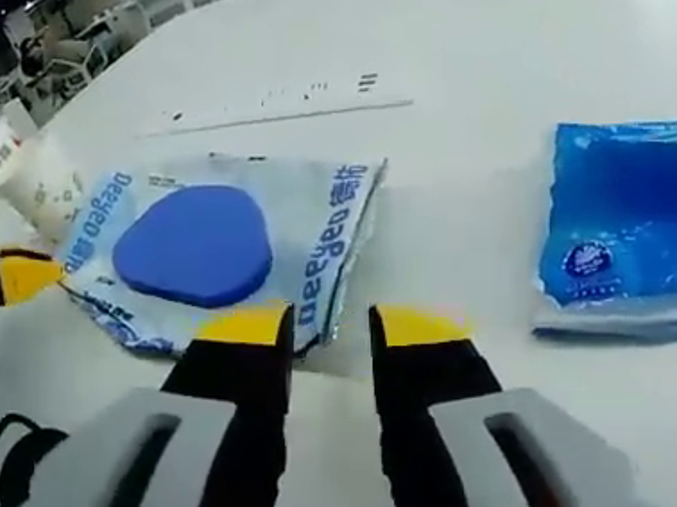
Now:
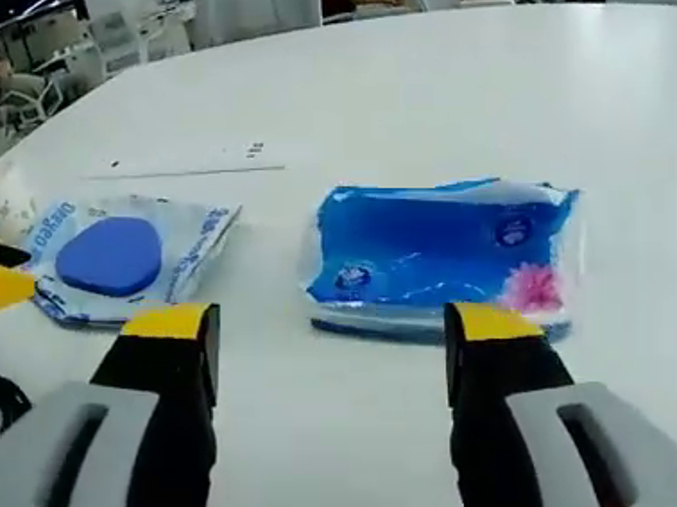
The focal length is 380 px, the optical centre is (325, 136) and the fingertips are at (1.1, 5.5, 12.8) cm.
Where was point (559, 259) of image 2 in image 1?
out of view
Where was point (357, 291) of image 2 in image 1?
[607, 280]
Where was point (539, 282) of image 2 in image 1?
out of view
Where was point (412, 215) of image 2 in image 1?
[652, 165]
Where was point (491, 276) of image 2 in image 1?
out of view
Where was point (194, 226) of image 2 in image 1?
[315, 193]
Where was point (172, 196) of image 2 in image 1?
[269, 151]
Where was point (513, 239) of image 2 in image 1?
out of view
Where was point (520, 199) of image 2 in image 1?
out of view
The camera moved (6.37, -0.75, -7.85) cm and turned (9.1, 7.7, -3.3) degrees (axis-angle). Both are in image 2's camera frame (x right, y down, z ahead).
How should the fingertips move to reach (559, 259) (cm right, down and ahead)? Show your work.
Same point in image 1: out of view, so can't triangulate
Depth ≈ 17.1 cm
Right of the camera ≈ 12.8 cm
Down from the camera ≈ 6.7 cm
Offset = (right, down, depth) - fingertips = (12.8, 6.7, 17.1) - (1.1, 5.5, 12.8) = (11.7, 1.2, 4.3) cm
Is that point where the fingertips would close? no
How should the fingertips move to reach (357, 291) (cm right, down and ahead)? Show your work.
Same point in image 1: (607, 280)
Lens distortion: too large to triangulate
Depth ≈ 18.3 cm
Right of the camera ≈ 1.6 cm
Down from the camera ≈ 7.9 cm
Offset = (right, down, depth) - fingertips = (1.6, 7.9, 18.3) - (1.1, 5.5, 12.8) = (0.5, 2.4, 5.5) cm
Is that point where the fingertips would close? no
